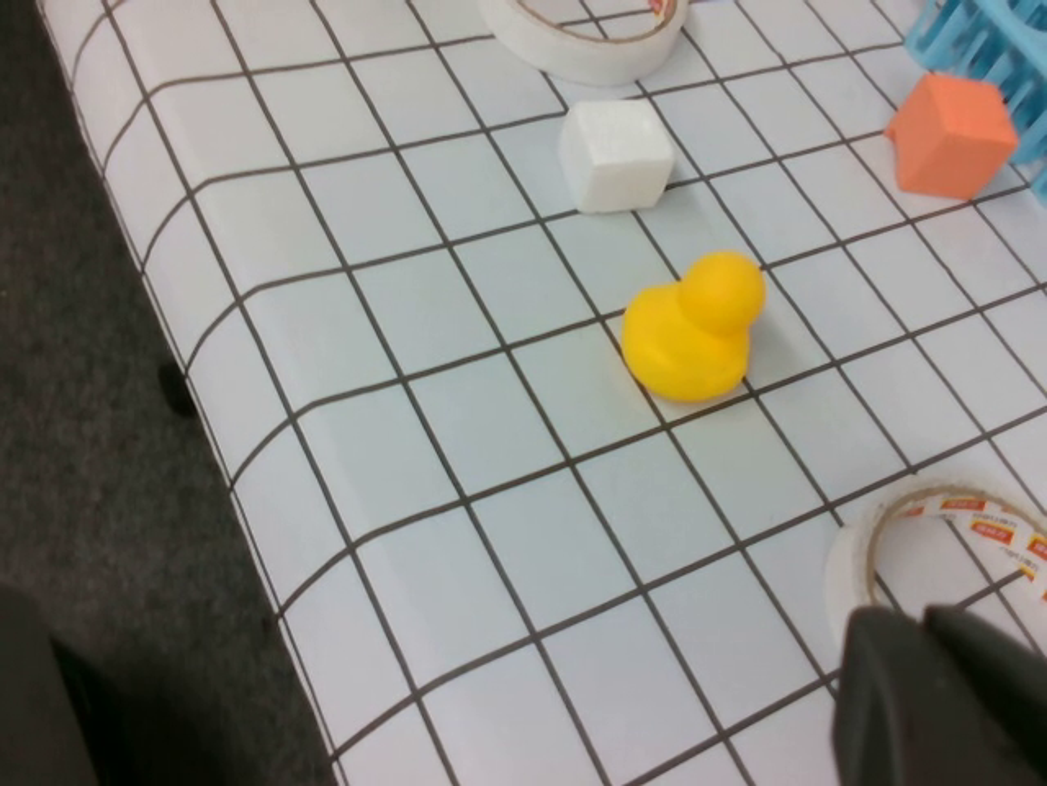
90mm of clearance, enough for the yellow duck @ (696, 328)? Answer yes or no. yes
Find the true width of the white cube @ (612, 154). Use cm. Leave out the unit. 4.8
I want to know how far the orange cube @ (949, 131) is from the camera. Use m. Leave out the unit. 0.435
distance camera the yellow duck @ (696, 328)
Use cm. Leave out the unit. 35.4
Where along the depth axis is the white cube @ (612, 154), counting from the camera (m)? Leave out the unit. 0.392
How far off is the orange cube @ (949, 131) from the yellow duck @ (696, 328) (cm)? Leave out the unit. 17.5
